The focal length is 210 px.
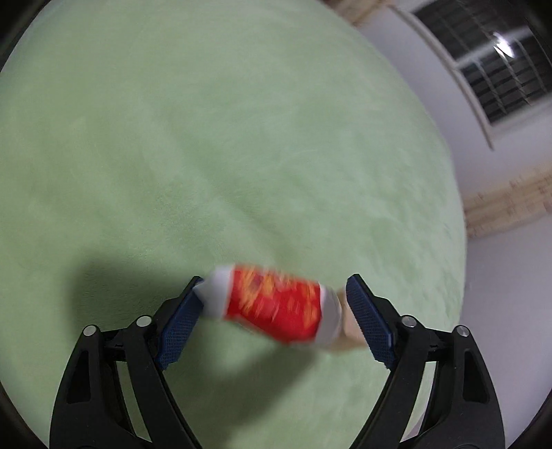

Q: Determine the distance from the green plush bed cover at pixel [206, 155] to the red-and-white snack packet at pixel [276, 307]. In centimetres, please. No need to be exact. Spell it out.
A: Eleven centimetres.
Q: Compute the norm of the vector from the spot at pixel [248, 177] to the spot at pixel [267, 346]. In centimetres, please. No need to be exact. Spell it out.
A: Twelve centimetres.
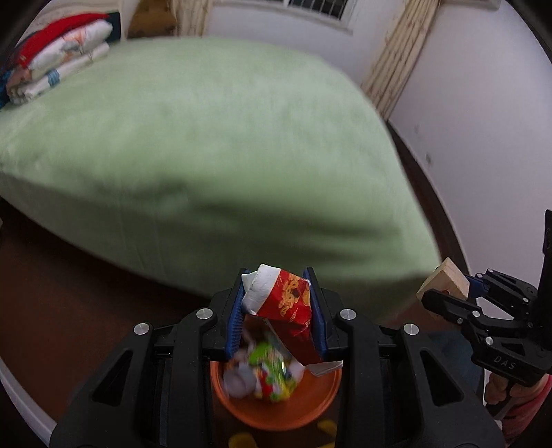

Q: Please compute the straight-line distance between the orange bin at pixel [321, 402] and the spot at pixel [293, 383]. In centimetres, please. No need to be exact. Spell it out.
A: Eleven centimetres.
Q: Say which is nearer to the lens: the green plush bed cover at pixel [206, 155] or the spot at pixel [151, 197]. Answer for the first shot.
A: The spot at pixel [151, 197].
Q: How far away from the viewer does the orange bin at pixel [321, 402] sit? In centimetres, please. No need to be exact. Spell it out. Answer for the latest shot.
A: Twenty-eight centimetres.
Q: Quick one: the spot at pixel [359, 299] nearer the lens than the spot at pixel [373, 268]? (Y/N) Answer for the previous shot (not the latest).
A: Y.
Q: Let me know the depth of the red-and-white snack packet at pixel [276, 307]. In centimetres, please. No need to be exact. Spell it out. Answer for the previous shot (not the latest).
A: Ten centimetres.
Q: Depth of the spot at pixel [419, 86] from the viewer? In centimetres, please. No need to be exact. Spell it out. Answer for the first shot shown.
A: One hundred twenty-four centimetres.
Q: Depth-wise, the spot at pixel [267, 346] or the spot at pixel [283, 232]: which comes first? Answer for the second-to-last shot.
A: The spot at pixel [267, 346].
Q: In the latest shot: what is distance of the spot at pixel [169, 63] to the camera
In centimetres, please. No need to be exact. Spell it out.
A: Forty-nine centimetres.
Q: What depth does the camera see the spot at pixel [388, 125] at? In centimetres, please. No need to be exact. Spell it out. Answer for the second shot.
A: Two hundred eight centimetres.
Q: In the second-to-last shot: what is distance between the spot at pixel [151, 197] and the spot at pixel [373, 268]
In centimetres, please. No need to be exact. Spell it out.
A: Twenty-two centimetres.
